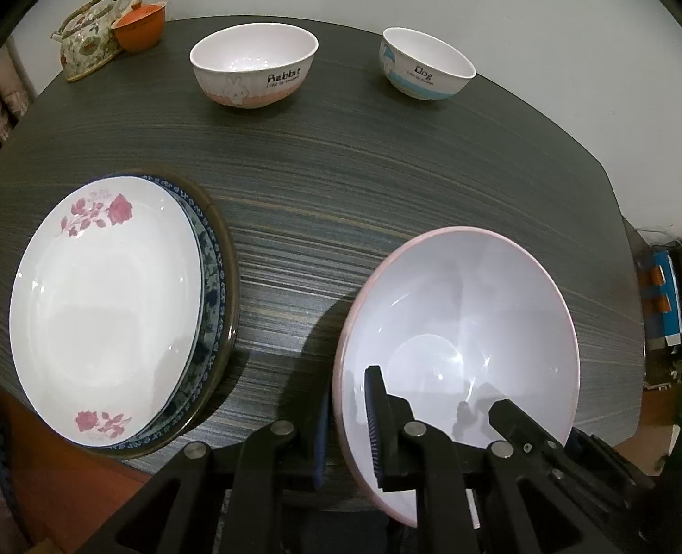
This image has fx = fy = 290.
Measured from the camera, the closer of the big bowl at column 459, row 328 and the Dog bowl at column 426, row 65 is the big bowl.
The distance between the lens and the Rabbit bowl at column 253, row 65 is 0.224 metres.
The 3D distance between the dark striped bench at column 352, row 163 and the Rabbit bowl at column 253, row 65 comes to 0.160 metres.
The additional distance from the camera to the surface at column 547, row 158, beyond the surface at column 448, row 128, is 0.048 metres.
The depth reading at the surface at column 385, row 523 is 0.144 metres.
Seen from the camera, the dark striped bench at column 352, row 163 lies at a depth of 0.224 metres.
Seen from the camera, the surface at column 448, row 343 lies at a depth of 0.171 metres.
